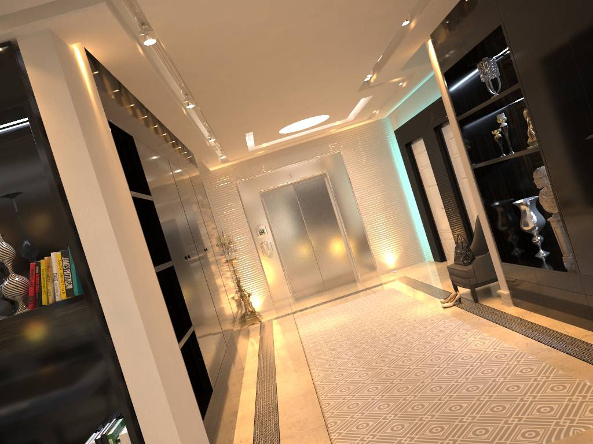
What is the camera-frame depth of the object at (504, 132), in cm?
447.9
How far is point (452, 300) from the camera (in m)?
5.553
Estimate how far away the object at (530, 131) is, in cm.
405.5
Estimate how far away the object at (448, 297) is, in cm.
578.6
